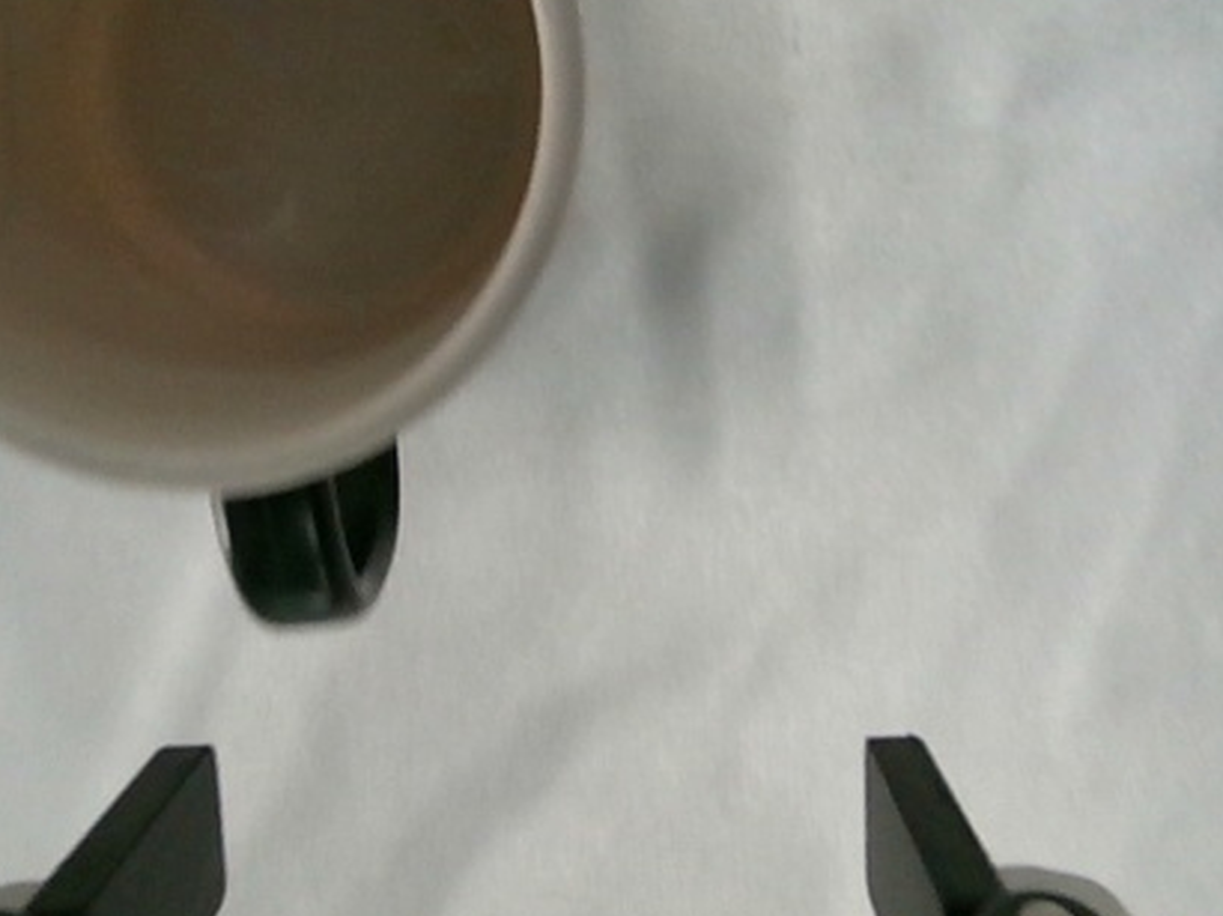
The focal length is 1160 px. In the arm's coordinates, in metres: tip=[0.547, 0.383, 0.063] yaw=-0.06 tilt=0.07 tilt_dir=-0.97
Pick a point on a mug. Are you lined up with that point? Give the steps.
Mug: pixel (153, 67)
Going straight down, the gripper lands at: (548, 579)
Error right in the image: about -0.068 m
Error up in the image: about 0.101 m
Image right, in the arm's axes = (cos(yaw), sin(yaw)) = (cos(-0.06), sin(-0.06)) = (0.998, -0.060)
Image up, in the arm's axes = (-sin(yaw), cos(yaw)) = (0.060, 0.998)
Move = error right * image right + error up * image up = -0.068 * (0.998, -0.060) + 0.101 * (0.060, 0.998) = (-0.062, 0.105) m
Goal = tip + move = (0.547, 0.383) + (-0.062, 0.105) = (0.485, 0.488) m
Distance to move = sqrt((-0.062)^2 + 0.105^2) = 0.122 m
Lined up (within 0.02 m)? 0.122 >= 0.02, so no
